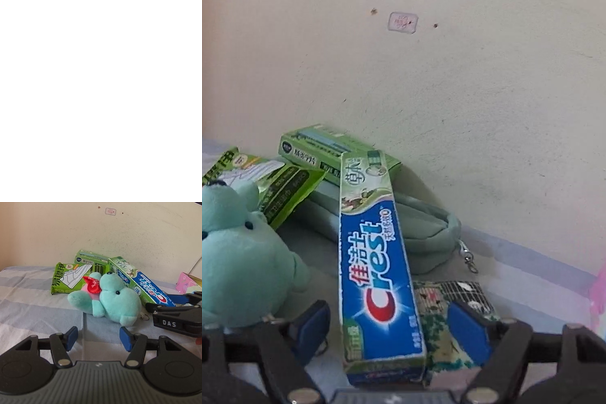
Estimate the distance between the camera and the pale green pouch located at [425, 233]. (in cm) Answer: 22.9 cm
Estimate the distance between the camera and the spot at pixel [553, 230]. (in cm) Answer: 31.5 cm
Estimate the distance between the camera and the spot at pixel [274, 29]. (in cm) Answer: 34.8 cm
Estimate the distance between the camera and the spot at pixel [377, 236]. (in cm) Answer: 17.0 cm
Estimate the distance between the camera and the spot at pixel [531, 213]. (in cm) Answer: 31.8 cm
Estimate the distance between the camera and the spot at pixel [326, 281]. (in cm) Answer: 20.2 cm
